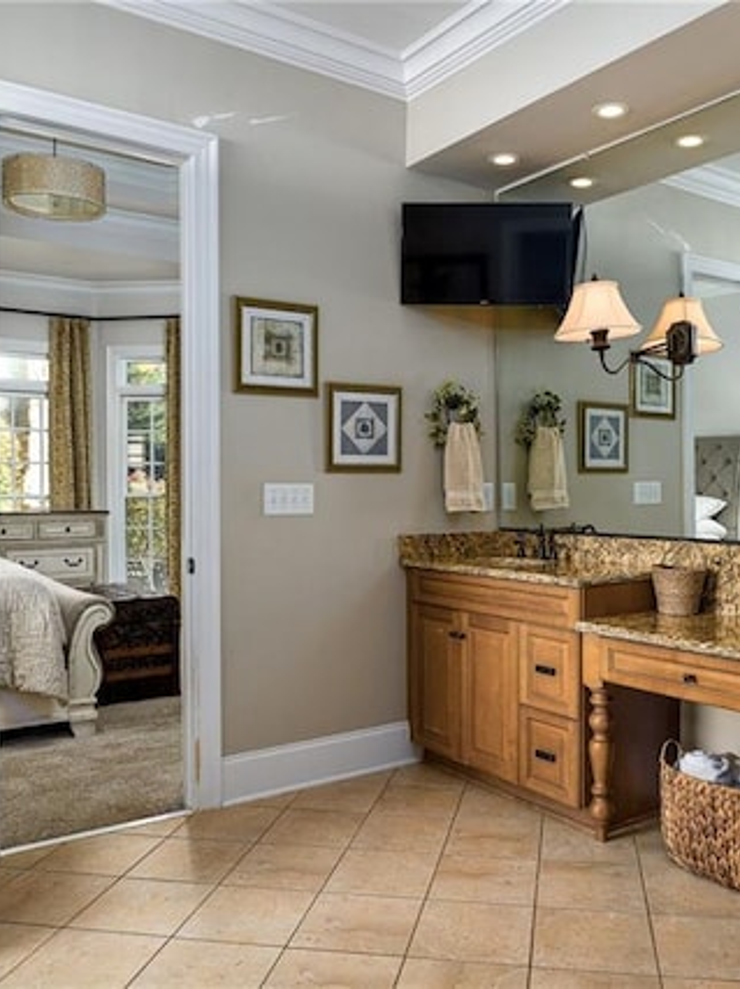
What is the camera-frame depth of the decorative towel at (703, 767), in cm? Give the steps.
Edges: (677, 762), (736, 771)
True size across the view ≈ 18.4 cm
Apparent size = √((736 - 677)² + (771 - 762)²) = 60 px
Focal length ≈ 860 px
Depth = focal length × true size / apparent size = 860 × 18.4 / 60 = 263.7 cm
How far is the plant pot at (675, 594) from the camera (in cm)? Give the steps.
Edges: (651, 578), (707, 578)
True size across the view ≈ 19.2 cm
Apparent size = 707 - 651 = 56 px
Depth = focal length × true size / apparent size = 860 × 19.2 / 56 = 294.9 cm
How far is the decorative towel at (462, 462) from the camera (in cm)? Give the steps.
Edges: (458, 421), (466, 512)
True size across the view ≈ 39.6 cm
Apparent size = √((466 - 458)² + (512 - 421)²) = 91 px
Depth = focal length × true size / apparent size = 860 × 39.6 / 91 = 374.2 cm
